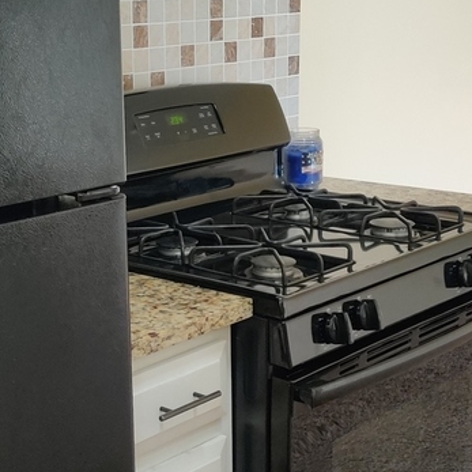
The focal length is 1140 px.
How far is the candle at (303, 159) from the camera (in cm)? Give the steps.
Opposite edges: (303, 128), (303, 190)
True size ≈ 15.1 cm
Size in pixels = 190 − 128 = 62 px
Distance from the camera = focal length × true size ÷ size in pixels = 1140 × 15.1 ÷ 62 = 277.6 cm
